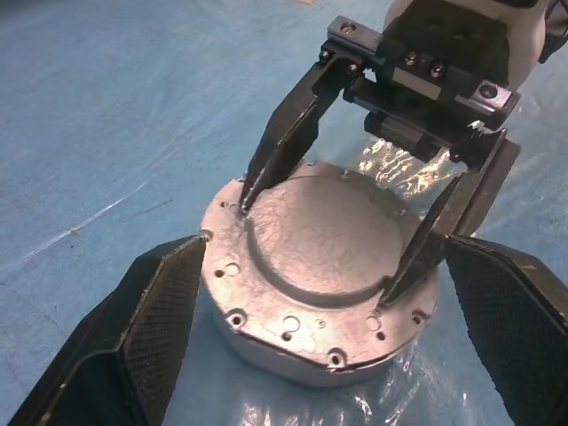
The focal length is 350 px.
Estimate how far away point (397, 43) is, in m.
0.123
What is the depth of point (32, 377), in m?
0.136
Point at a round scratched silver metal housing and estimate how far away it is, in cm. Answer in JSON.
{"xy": [295, 268], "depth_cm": 12.0}
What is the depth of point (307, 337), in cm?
11.3
